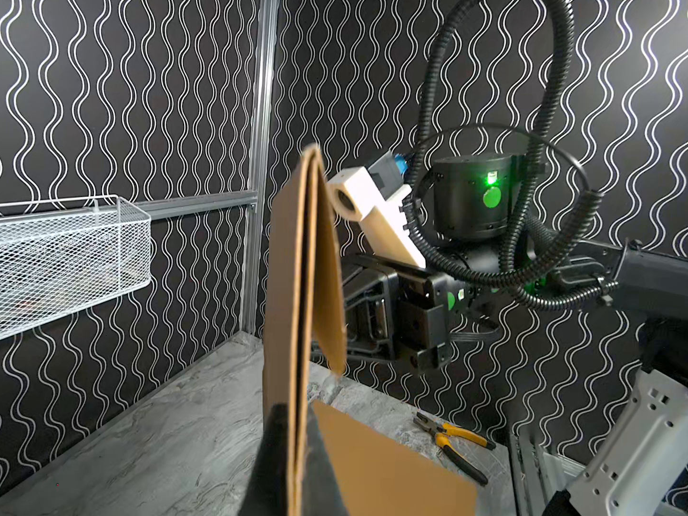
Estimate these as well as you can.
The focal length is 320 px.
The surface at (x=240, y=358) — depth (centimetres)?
84.9 centimetres
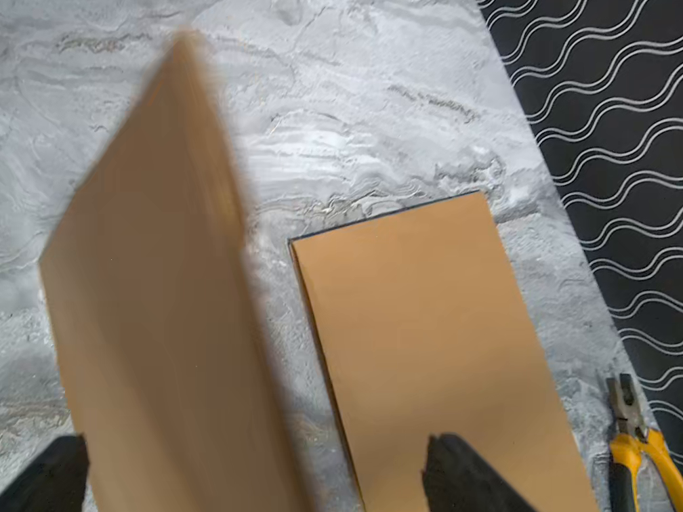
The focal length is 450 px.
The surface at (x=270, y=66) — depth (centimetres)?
40.4 centimetres
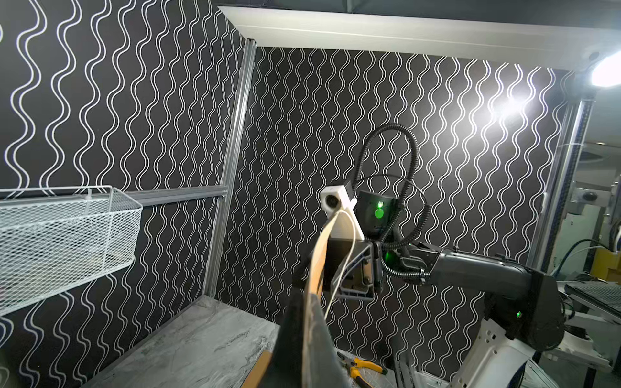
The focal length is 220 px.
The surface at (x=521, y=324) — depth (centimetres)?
35.4 centimetres
